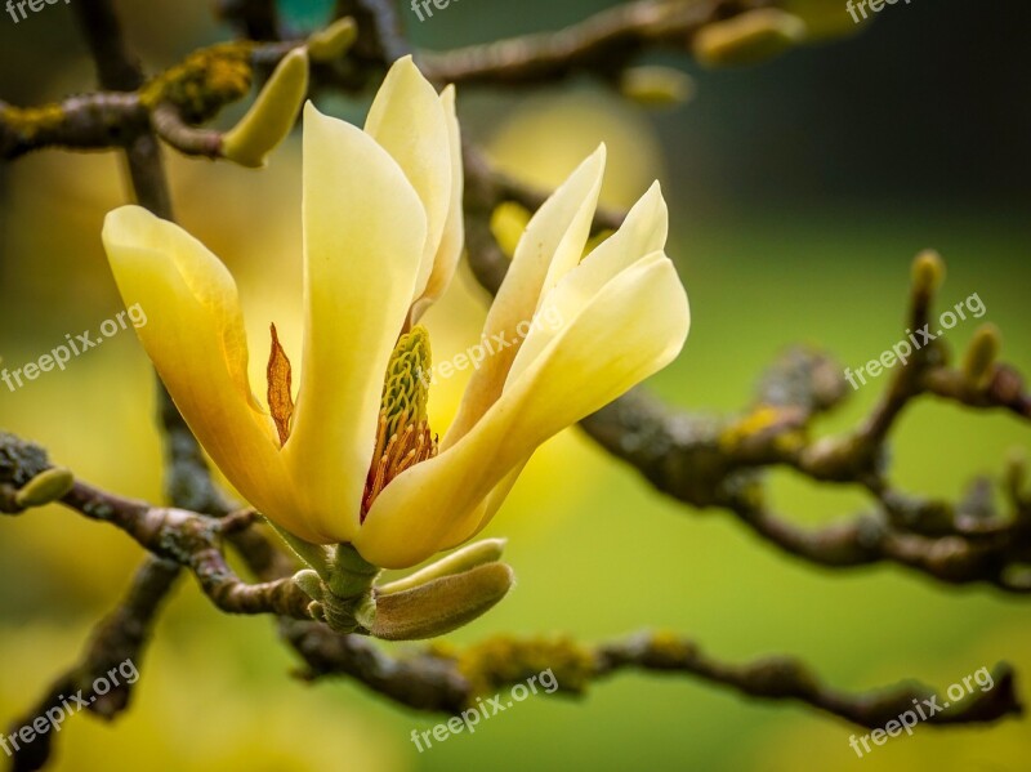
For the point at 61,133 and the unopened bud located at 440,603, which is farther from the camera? The point at 61,133
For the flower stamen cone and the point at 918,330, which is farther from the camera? The point at 918,330
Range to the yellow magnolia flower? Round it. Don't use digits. Twenty-six centimetres
